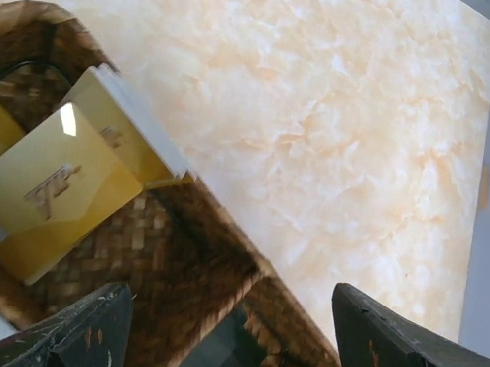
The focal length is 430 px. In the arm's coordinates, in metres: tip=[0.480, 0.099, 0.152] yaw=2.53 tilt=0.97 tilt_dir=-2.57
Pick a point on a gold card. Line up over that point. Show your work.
Gold card: pixel (59, 183)
Where the gripper would land: (128, 263)
Gap right in the image ≈ -0.043 m
Gap up in the image ≈ 0.044 m
Image right, in the arm's axes = (cos(yaw), sin(yaw)) = (cos(2.53), sin(2.53)) = (-0.819, 0.574)
Image up, in the arm's axes = (-sin(yaw), cos(yaw)) = (-0.574, -0.819)
Move = gap right × image right + gap up × image up = -0.043 × (-0.819, 0.574) + 0.044 × (-0.574, -0.819) = (0.010, -0.061) m
Target = tip + move = (0.480, 0.099) + (0.010, -0.061) = (0.490, 0.038) m
Distance to move = √(0.010² + (-0.061)²) = 0.062 m
Lined up already (within 0.02 m)? 0.062 ≥ 0.02, so no
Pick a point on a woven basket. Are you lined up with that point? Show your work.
Woven basket: pixel (170, 247)
Where the gripper would land: (128, 263)
Gap right in the image ≈ 0.026 m
Gap up in the image ≈ 0.010 m
Image right, in the arm's axes = (cos(yaw), sin(yaw)) = (cos(2.53), sin(2.53)) = (-0.819, 0.574)
Image up, in the arm's axes = (-sin(yaw), cos(yaw)) = (-0.574, -0.819)
Move = gap right × image right + gap up × image up = 0.026 × (-0.819, 0.574) + 0.010 × (-0.574, -0.819) = (-0.027, 0.007) m
Target = tip + move = (0.480, 0.099) + (-0.027, 0.007) = (0.453, 0.106) m
Distance to move = √((-0.027)² + 0.007²) = 0.028 m
Lined up (within 0.02 m)? 0.028 ≥ 0.02, so no
